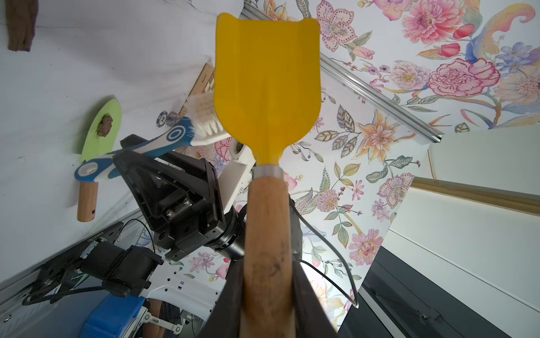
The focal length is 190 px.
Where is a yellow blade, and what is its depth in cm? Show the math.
Position in the image: (267, 92)
Opposite edges: (215, 88), (319, 91)
Apparent size = sqrt((319 - 215)^2 + (91 - 88)^2) = 104 px
Actual size: about 5.9 cm
Depth = focal length * actual size / apparent size = 190 * 5.9 / 104 = 10.8 cm
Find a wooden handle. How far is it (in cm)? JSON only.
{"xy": [269, 318], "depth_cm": 6.7}
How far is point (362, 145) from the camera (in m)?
0.81
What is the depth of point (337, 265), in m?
0.84
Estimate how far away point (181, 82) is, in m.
0.47
